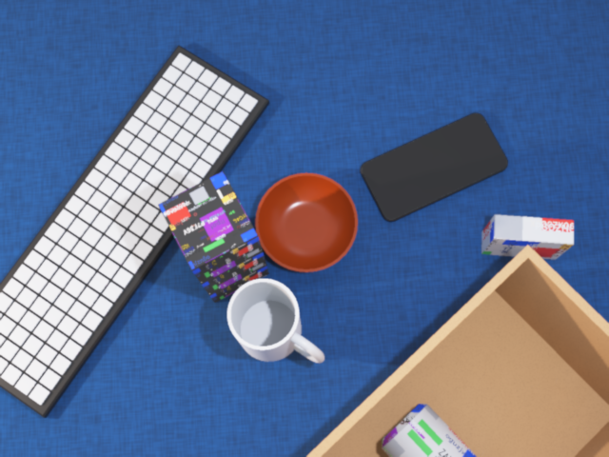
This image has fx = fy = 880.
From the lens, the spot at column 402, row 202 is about 99.7 centimetres away.
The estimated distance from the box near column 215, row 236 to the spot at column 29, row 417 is 32.5 centimetres.
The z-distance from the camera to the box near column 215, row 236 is 81.2 centimetres.
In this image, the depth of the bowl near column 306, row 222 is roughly 99.7 centimetres.
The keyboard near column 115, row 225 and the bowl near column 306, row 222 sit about 21.5 centimetres from each other.
